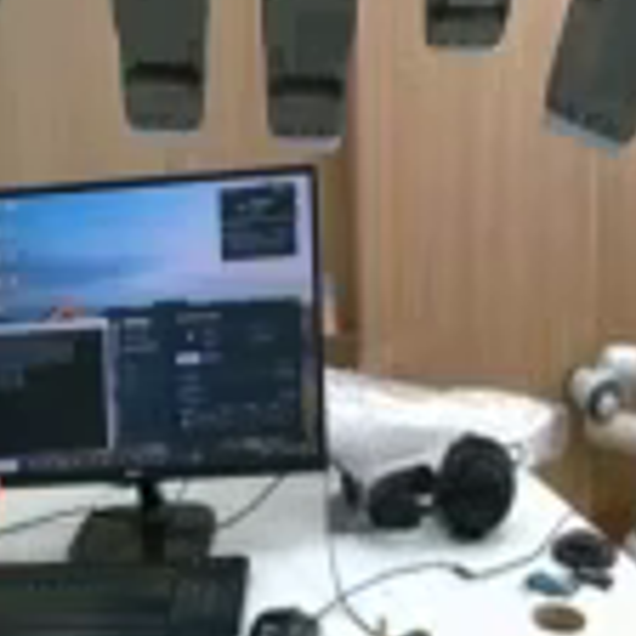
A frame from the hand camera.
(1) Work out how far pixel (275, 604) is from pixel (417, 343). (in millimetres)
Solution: around 1703 millimetres
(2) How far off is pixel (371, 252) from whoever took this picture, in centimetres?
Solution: around 252.8 centimetres
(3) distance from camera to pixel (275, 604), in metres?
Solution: around 0.942 metres
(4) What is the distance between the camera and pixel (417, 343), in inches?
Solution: around 102.0 inches
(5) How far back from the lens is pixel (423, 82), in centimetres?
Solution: around 252.0 centimetres
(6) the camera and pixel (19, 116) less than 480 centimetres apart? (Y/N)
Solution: Y
